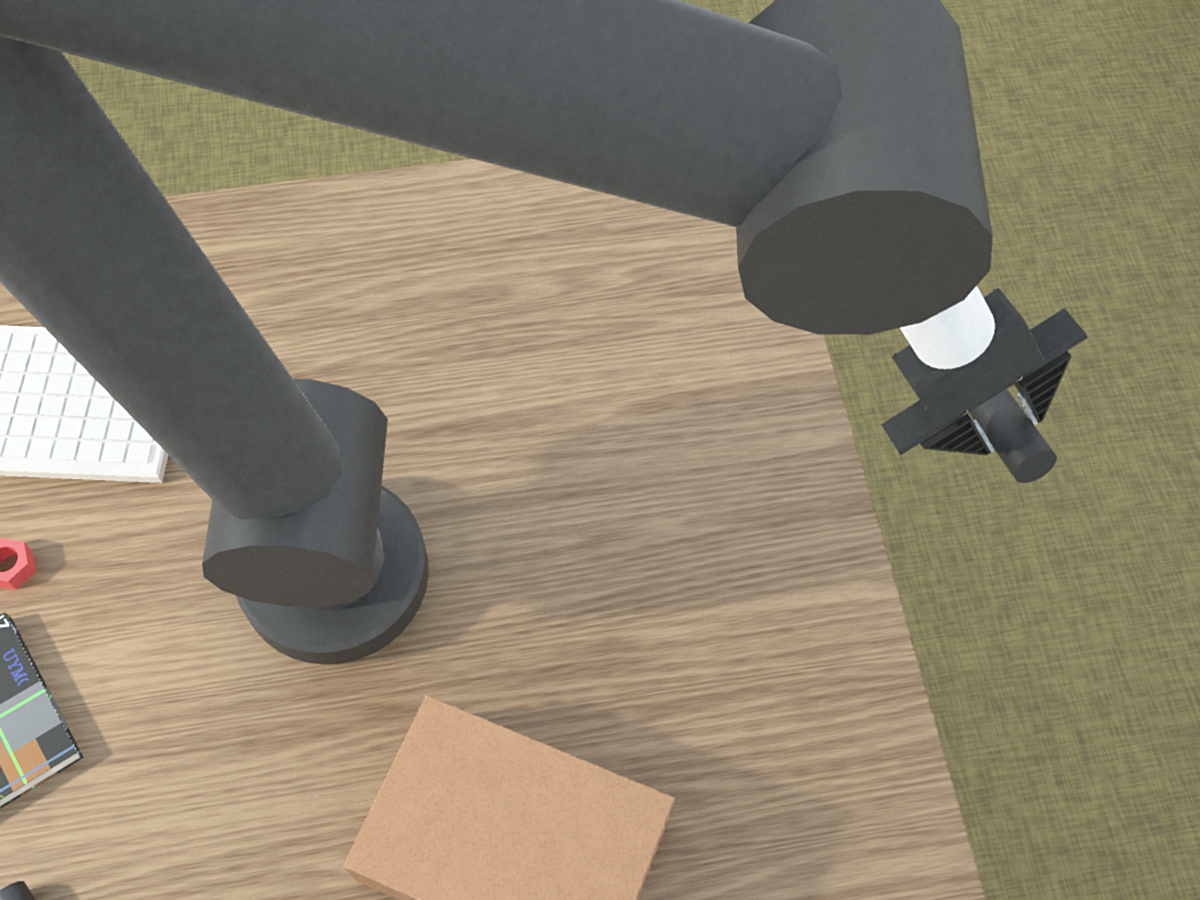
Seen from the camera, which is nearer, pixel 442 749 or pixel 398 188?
pixel 442 749

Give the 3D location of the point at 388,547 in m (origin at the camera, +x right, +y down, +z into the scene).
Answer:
(-0.155, 0.071, 0.947)

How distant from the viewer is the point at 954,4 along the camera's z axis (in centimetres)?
228.4

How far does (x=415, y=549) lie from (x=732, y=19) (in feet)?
1.709

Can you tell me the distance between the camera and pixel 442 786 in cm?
84.4

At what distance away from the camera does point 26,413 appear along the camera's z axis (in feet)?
3.329

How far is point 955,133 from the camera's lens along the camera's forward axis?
0.528 meters

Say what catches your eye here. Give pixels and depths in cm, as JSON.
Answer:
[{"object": "box", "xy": [503, 819], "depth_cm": 83.5}]

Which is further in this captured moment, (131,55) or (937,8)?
(937,8)

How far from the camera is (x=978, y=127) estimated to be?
2157 mm

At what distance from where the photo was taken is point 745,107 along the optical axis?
19.97 inches

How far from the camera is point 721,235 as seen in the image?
1.121 m

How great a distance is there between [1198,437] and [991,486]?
0.325 meters

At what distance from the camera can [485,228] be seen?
1.121 meters

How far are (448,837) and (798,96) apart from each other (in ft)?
1.737

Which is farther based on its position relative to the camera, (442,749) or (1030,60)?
(1030,60)

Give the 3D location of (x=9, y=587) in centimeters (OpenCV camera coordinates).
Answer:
(-43.9, 10.2, 96.3)

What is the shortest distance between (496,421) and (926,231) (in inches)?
21.93
